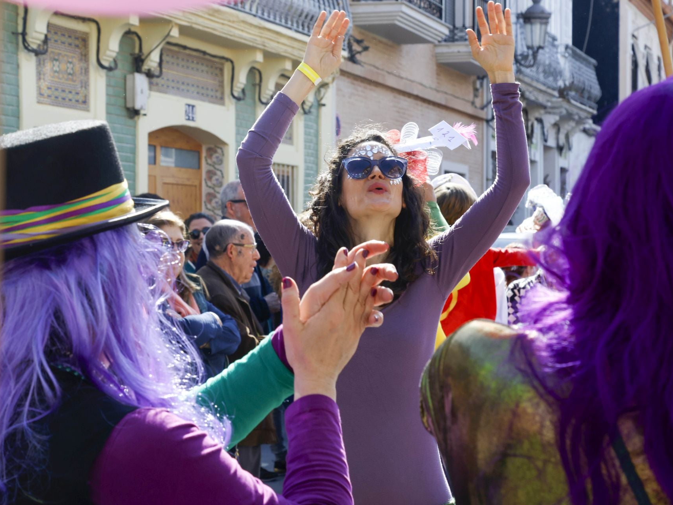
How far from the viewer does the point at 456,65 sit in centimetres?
1634

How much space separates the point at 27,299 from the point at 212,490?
0.44 metres

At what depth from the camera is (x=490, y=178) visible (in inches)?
724

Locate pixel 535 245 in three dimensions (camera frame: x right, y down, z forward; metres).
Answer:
(0.30, -0.01, 1.29)

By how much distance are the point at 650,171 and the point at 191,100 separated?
31.6 feet

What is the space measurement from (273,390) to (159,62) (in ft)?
28.0

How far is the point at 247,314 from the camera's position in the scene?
17.2ft

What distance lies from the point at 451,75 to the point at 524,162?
14.6 meters

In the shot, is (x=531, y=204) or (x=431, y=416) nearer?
(x=431, y=416)

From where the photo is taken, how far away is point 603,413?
1.08 meters

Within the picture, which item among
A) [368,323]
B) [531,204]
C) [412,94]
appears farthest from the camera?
[412,94]

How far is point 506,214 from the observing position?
8.55 ft

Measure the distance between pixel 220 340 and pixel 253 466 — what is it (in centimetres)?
93

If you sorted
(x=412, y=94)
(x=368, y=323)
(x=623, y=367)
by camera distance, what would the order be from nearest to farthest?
(x=623, y=367), (x=368, y=323), (x=412, y=94)

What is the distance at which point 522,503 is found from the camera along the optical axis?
113 cm

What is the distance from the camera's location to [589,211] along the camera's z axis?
1155mm

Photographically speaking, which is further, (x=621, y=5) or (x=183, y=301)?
(x=621, y=5)

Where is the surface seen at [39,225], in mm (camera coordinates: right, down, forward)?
(-475, -43, 1373)

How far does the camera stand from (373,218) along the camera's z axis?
2830mm

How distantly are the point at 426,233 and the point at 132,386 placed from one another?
1599mm

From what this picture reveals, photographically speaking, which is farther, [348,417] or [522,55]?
[522,55]

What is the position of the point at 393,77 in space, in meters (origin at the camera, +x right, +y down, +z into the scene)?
(0.94, -2.89, 14.11)

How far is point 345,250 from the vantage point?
153 centimetres
